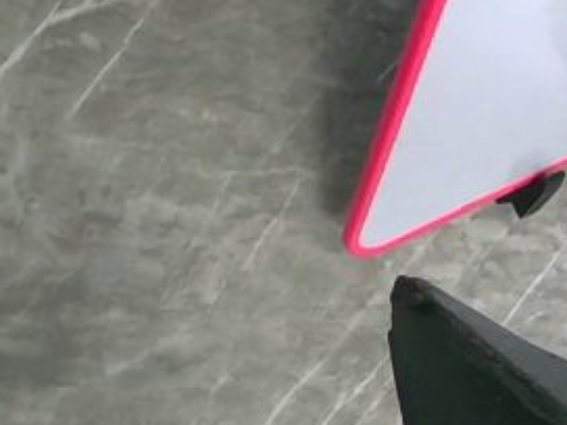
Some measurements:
lens-to-point at (488, 328) distance (millimeters)	119
camera range to the point at (105, 305) (millimeters)	333
farthest of the point at (534, 276) and the point at (272, 359)	point at (534, 276)
sensor-to-point at (351, 321) distance (millimeters)	401
the point at (11, 232) observed depth (millimeters)	306
